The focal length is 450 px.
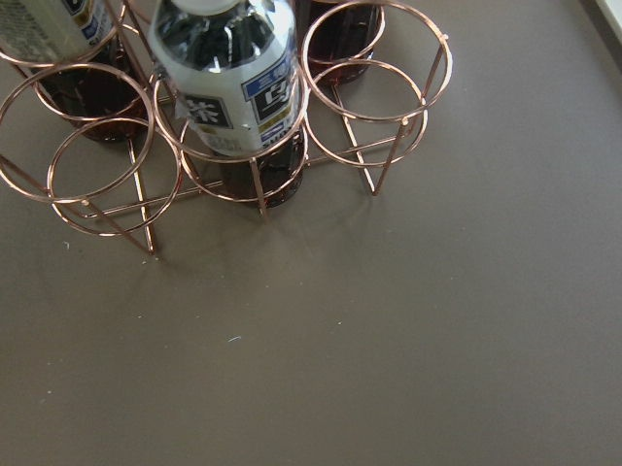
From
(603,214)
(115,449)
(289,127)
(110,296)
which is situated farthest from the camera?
(603,214)

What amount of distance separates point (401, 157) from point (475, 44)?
13.4 cm

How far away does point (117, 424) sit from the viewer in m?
0.309

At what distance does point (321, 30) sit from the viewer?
328 millimetres

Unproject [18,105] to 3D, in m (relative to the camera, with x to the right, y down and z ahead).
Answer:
(-0.245, -0.109, 0.377)

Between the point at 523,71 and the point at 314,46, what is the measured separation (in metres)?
0.192

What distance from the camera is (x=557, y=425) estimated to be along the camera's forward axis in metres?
0.312

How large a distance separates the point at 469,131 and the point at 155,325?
0.294m

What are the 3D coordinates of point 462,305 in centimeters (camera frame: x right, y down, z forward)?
(11.2, 5.2, 33.6)

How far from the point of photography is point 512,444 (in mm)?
309

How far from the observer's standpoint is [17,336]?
0.324m

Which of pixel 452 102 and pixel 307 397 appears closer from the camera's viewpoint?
pixel 307 397

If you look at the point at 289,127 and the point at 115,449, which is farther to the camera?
the point at 115,449

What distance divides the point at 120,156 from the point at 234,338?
174 mm

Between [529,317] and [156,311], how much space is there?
0.274 m

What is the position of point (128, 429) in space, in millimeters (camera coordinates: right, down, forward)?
(-125, 132, 308)

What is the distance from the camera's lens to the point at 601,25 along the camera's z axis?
41.3cm

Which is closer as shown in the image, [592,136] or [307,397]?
[307,397]

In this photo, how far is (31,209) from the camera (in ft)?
1.155

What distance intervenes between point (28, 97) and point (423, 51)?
341 millimetres

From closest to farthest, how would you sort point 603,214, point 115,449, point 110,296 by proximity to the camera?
point 115,449, point 110,296, point 603,214

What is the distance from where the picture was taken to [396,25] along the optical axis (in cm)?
40.9

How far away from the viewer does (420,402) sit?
31.5cm
